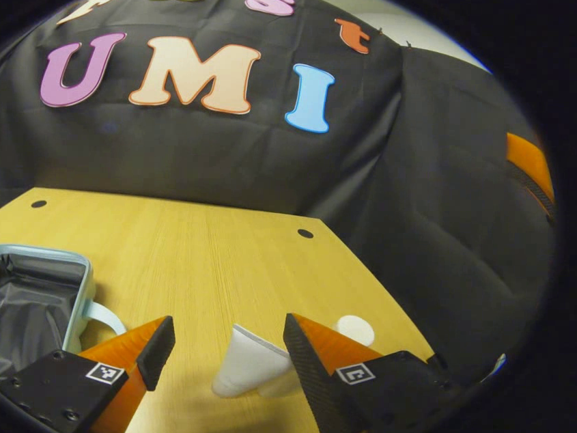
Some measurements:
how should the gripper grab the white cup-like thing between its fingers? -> squeeze it gently from the sides
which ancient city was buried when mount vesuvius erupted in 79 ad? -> pompeii was buried by the eruption, along with nearby herculaneum.
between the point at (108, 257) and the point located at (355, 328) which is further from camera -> The point at (108, 257).
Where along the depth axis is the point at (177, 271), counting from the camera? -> 34.3 centimetres.
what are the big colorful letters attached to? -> the black cloth backdrop
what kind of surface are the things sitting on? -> they're on a light yellowish wooden tabletop.
